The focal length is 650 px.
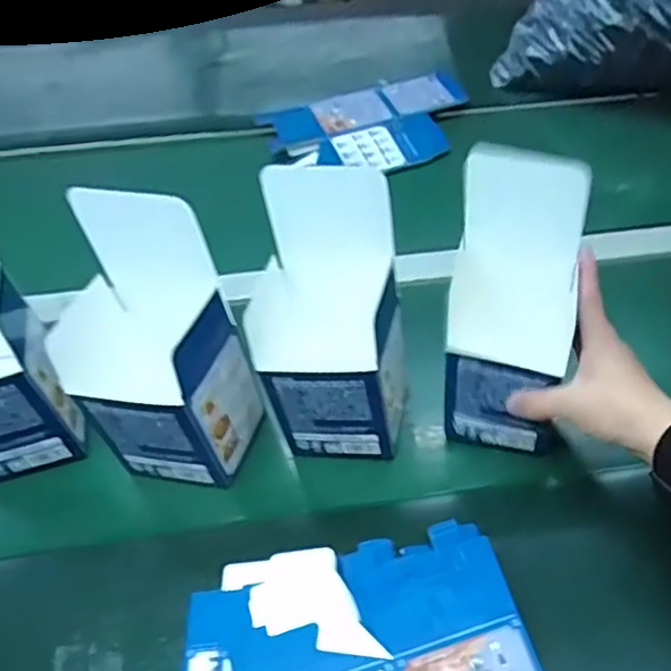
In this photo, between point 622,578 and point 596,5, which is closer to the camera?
point 622,578

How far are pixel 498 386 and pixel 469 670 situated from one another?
7.58 inches

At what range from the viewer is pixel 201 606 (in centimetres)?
42.3

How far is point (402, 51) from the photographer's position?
959mm

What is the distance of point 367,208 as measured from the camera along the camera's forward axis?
0.459 meters

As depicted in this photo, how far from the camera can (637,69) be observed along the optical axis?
762 mm

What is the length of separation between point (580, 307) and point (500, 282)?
2.20 inches

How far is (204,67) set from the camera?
0.978 m

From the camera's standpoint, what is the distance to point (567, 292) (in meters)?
0.418

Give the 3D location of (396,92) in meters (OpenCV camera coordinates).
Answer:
(0.083, -0.273, 0.852)

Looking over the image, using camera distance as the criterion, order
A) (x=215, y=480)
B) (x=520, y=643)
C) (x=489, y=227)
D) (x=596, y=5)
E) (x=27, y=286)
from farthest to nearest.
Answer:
(x=27, y=286) → (x=596, y=5) → (x=215, y=480) → (x=489, y=227) → (x=520, y=643)

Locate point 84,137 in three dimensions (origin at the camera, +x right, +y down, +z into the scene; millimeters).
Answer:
(-269, -206, 886)

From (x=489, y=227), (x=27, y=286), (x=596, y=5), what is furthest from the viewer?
(x=27, y=286)

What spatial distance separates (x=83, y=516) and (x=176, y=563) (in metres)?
0.090

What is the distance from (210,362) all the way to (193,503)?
136 millimetres

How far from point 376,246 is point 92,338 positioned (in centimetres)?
20.0

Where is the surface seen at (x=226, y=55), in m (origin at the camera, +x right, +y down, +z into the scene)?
(-0.124, -0.344, 1.000)

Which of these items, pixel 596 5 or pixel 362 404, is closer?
pixel 362 404

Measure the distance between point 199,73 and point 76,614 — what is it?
0.719m

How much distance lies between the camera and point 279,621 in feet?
1.265

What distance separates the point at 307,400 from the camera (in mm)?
468

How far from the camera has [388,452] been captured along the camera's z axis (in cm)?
49.2

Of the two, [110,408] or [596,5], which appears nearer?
[110,408]
